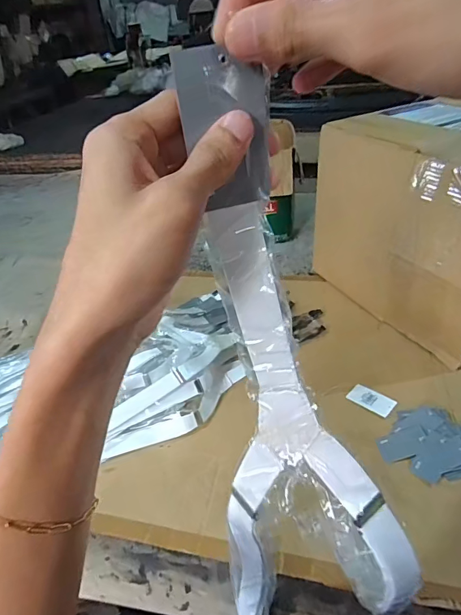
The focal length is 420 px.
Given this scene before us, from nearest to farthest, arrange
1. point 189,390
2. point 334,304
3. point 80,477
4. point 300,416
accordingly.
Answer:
point 80,477 < point 300,416 < point 189,390 < point 334,304

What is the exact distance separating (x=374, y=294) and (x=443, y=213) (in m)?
0.229

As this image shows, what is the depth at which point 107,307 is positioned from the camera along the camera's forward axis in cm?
16.6

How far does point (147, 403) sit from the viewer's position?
2.185 ft

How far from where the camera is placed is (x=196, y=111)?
18.5cm

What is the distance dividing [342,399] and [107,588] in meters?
0.434

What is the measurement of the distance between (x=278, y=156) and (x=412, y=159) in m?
0.397

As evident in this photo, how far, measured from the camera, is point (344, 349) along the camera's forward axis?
0.814m

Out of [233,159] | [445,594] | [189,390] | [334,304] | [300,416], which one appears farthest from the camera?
[334,304]

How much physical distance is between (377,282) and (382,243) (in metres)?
0.083

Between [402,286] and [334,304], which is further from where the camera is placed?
[334,304]

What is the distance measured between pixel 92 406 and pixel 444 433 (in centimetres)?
57.8

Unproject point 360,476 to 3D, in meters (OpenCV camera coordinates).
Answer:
(0.085, 0.111, 0.281)

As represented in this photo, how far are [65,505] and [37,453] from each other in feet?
0.114

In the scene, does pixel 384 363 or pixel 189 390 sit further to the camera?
pixel 384 363

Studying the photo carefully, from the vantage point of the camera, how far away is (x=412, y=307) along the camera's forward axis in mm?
777

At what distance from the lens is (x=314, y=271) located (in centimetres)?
100.4

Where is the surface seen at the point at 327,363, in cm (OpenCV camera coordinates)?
(18.3, 10.5, 80.8)

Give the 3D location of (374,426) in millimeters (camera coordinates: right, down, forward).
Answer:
(223, 184, 662)

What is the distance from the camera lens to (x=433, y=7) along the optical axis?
126 mm

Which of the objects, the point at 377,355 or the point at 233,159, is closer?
the point at 233,159

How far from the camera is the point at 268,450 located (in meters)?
0.287

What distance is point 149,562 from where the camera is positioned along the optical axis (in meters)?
0.523
